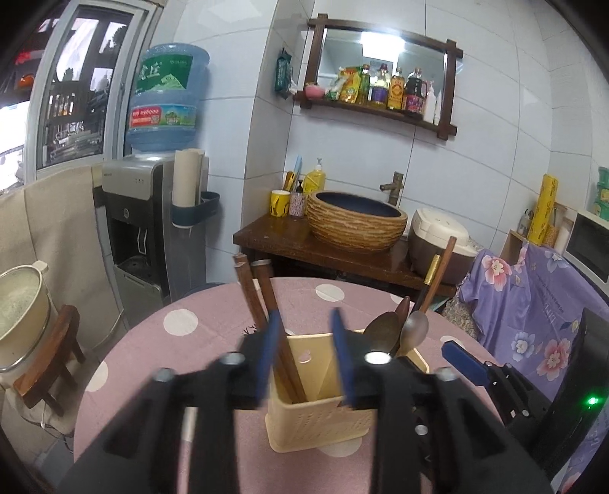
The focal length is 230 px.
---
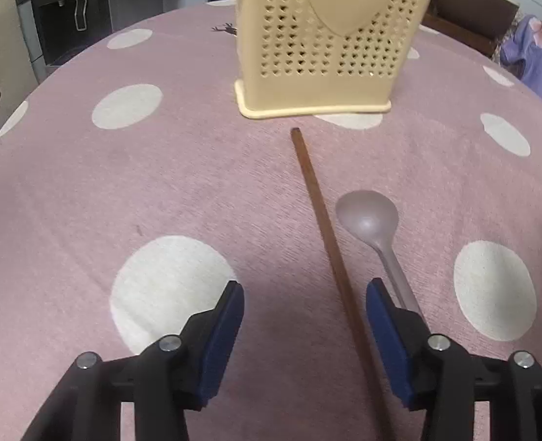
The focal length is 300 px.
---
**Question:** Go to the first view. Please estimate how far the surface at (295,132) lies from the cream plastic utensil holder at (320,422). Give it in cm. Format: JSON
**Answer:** {"answer_cm": 113.8}

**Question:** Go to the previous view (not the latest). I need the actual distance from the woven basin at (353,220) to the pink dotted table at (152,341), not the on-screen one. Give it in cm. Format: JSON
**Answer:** {"answer_cm": 61.3}

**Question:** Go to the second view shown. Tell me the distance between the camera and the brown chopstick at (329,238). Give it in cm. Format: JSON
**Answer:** {"answer_cm": 15.8}

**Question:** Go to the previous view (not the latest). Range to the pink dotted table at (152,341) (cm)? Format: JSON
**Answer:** {"answer_cm": 31.3}

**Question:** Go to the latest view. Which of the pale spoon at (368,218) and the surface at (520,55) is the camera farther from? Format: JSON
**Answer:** {"answer": "surface at (520,55)"}

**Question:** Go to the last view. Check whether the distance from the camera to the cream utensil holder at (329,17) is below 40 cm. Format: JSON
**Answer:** {"answer": true}

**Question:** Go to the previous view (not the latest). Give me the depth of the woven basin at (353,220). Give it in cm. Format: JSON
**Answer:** {"answer_cm": 69.6}

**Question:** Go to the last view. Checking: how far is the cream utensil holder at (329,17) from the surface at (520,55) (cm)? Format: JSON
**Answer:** {"answer_cm": 68.5}

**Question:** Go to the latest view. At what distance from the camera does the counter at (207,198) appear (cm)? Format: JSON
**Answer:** {"answer_cm": 17.4}

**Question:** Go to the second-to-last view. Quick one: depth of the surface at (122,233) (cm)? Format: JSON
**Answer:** {"answer_cm": 67.0}

